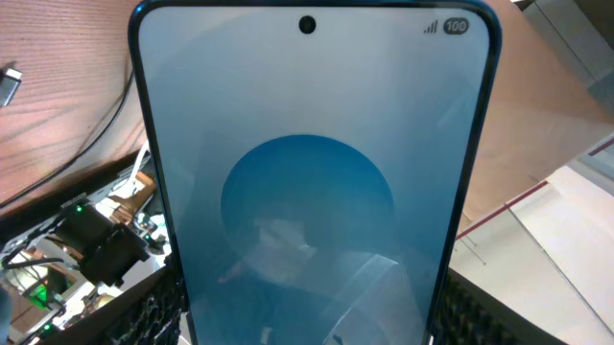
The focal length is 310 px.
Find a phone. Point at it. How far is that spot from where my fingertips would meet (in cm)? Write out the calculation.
Where the fingertips would meet: pixel (306, 283), depth ≈ 9.5 cm
Phone: pixel (314, 99), depth ≈ 7.0 cm
Ahead = object depth - fingertip depth = 7.0 - 9.5 = -2.5 cm
Right of the fingertips ≈ 0.2 cm
Down from the fingertips ≈ -5.0 cm
Distance = √(ahead² + right² + down²) = √((-2.5)² + 0.2² + (-5.0)²) = 5.6 cm
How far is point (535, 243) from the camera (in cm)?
245.4
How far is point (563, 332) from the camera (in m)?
1.976
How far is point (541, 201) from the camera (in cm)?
250.1
